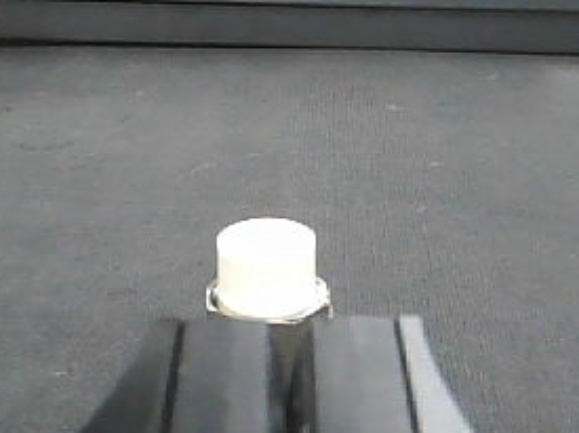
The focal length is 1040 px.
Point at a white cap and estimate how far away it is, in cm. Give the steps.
Position in the image: (266, 259)
Opposite edges: (214, 264), (319, 275)
Size in pixels = sqrt((319 - 214)^2 + (275 - 264)^2) = 106 px
Actual size ≈ 3.4 cm
Depth = focal length * actual size / size in pixels = 1040 * 3.4 / 106 = 33.4 cm
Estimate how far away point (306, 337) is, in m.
0.101
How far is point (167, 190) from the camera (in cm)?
60.3
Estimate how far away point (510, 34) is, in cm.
89.7
